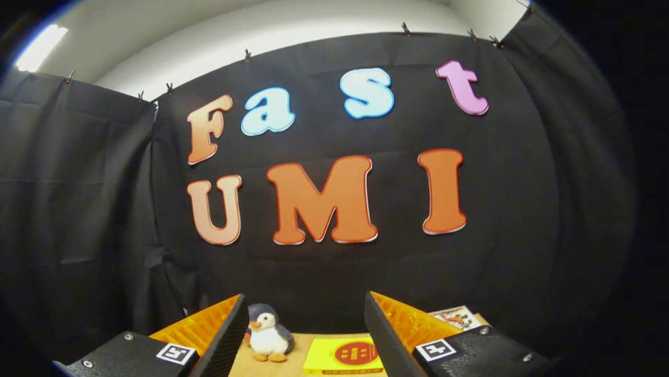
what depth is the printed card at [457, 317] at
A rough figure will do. 50 cm.
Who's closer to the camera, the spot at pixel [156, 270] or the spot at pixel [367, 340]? The spot at pixel [367, 340].
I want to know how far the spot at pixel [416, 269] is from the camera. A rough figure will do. 68 cm.
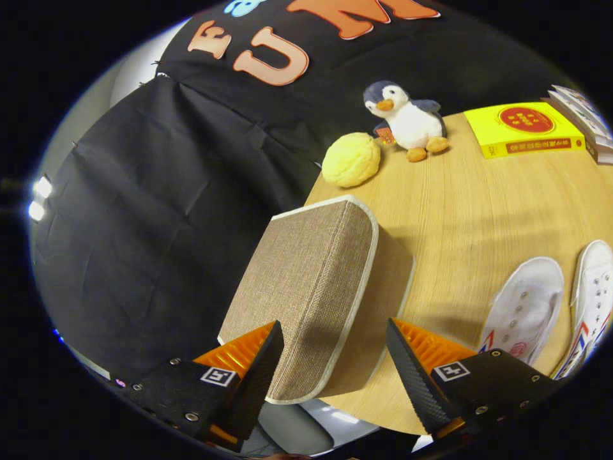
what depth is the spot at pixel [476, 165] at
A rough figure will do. 28 cm.
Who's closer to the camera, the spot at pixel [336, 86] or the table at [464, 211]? The table at [464, 211].
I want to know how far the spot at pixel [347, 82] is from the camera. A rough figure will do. 54 cm.
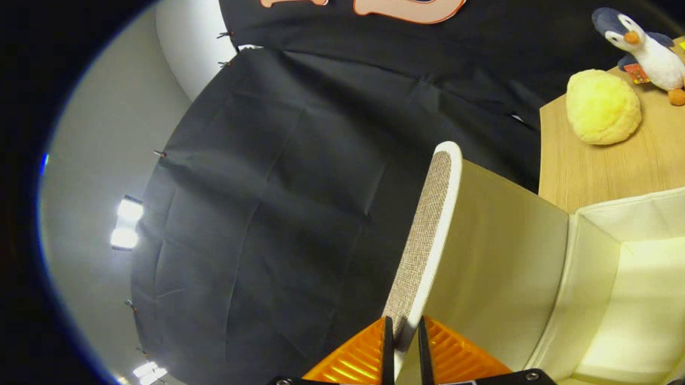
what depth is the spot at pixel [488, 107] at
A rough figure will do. 77 cm.
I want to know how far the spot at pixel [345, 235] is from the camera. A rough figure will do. 82 cm.
